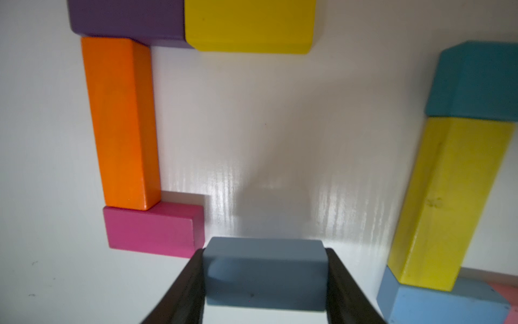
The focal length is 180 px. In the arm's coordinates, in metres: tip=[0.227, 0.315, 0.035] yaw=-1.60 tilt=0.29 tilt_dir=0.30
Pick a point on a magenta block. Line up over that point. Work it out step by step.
Magenta block: pixel (152, 229)
Where the gripper would land: (261, 263)
Error right in the picture ≈ -0.073 m
Error up in the picture ≈ 0.004 m
Picture right, in the arm's axes = (cos(yaw), sin(yaw)) = (cos(-1.60), sin(-1.60)) = (-0.029, -1.000)
Picture up, in the arm's axes = (-sin(yaw), cos(yaw)) = (1.000, -0.029)
Move = error right × picture right + error up × picture up = -0.073 × (-0.029, -1.000) + 0.004 × (1.000, -0.029) = (0.006, 0.073) m
New position = tip + move = (0.227, 0.315) + (0.006, 0.073) = (0.233, 0.388) m
Length of the move = √(0.006² + 0.073²) = 0.073 m
Lined up already (within 0.02 m)? 0.073 ≥ 0.02, so no
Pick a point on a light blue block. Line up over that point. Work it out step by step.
Light blue block: pixel (265, 275)
Where the gripper would land: (261, 263)
Error right in the picture ≈ 0.003 m
Error up in the picture ≈ 0.006 m, ignoring height (the point only appears below the landing spot because of the viewpoint)
Picture right, in the arm's axes = (cos(yaw), sin(yaw)) = (cos(-1.60), sin(-1.60)) = (-0.029, -1.000)
Picture up, in the arm's axes = (-sin(yaw), cos(yaw)) = (1.000, -0.029)
Move = error right × picture right + error up × picture up = 0.003 × (-0.029, -1.000) + 0.006 × (1.000, -0.029) = (0.006, -0.003) m
New position = tip + move = (0.227, 0.315) + (0.006, -0.003) = (0.233, 0.312) m
Length of the move = √(0.006² + (-0.003)²) = 0.007 m
Lined up already (within 0.02 m)? 0.007 < 0.02, so yes
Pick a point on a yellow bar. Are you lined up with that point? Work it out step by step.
Yellow bar: pixel (449, 202)
Where the gripper would land: (261, 263)
Error right in the picture ≈ 0.098 m
Error up in the picture ≈ 0.030 m
Picture right, in the arm's axes = (cos(yaw), sin(yaw)) = (cos(-1.60), sin(-1.60)) = (-0.029, -1.000)
Picture up, in the arm's axes = (-sin(yaw), cos(yaw)) = (1.000, -0.029)
Move = error right × picture right + error up × picture up = 0.098 × (-0.029, -1.000) + 0.030 × (1.000, -0.029) = (0.027, -0.099) m
New position = tip + move = (0.227, 0.315) + (0.027, -0.099) = (0.254, 0.216) m
Length of the move = √(0.027² + (-0.099)²) = 0.103 m
Lined up (within 0.02 m)? 0.103 ≥ 0.02, so no
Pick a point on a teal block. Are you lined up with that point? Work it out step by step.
Teal block: pixel (474, 81)
Where the gripper would land: (261, 263)
Error right in the picture ≈ 0.097 m
Error up in the picture ≈ 0.087 m
Picture right, in the arm's axes = (cos(yaw), sin(yaw)) = (cos(-1.60), sin(-1.60)) = (-0.029, -1.000)
Picture up, in the arm's axes = (-sin(yaw), cos(yaw)) = (1.000, -0.029)
Move = error right × picture right + error up × picture up = 0.097 × (-0.029, -1.000) + 0.087 × (1.000, -0.029) = (0.084, -0.100) m
New position = tip + move = (0.227, 0.315) + (0.084, -0.100) = (0.311, 0.215) m
Length of the move = √(0.084² + (-0.100)²) = 0.131 m
Lined up (within 0.02 m)? 0.131 ≥ 0.02, so no
